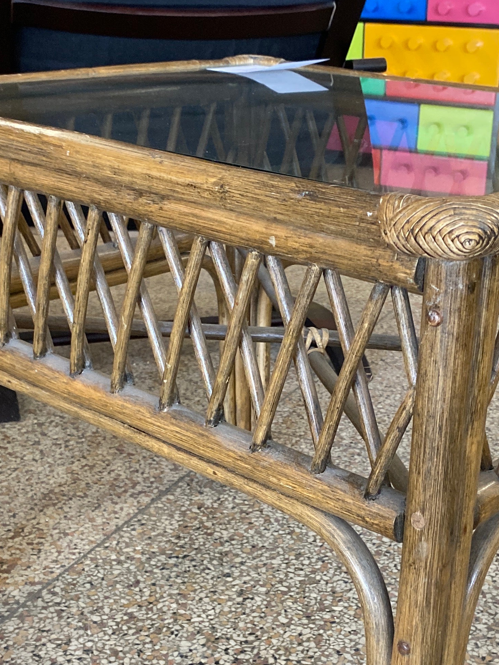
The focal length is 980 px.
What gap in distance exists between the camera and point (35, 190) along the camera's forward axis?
82cm

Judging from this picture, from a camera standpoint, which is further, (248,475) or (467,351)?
(248,475)

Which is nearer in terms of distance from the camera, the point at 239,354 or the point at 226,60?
the point at 239,354

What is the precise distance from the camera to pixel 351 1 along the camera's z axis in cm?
168

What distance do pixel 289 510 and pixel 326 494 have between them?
0.15 ft

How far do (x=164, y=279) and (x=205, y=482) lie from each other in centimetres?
111

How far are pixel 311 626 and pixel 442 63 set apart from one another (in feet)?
9.62

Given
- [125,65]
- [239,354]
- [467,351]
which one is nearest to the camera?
[467,351]

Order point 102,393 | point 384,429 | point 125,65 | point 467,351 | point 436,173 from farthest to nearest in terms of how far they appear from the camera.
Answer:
point 384,429
point 125,65
point 102,393
point 436,173
point 467,351

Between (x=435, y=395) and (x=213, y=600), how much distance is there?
0.69 m

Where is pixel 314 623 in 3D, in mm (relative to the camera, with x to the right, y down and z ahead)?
(76, 341, 1123)

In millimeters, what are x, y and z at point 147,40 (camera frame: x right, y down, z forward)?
(-152, -439, 1567)

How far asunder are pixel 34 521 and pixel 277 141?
29.9 inches

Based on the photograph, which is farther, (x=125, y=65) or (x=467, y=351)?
(x=125, y=65)

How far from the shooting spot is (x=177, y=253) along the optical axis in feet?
2.56

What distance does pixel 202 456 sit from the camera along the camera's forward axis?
75 centimetres

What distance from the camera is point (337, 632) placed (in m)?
1.10

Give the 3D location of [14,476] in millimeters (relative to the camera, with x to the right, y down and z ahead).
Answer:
(-352, 217, 1483)

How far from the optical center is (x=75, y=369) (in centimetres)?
84

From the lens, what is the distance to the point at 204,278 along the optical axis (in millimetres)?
2417

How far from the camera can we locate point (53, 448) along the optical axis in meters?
1.57

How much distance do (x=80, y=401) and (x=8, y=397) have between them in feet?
2.82

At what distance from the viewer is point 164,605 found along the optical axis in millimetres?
1156
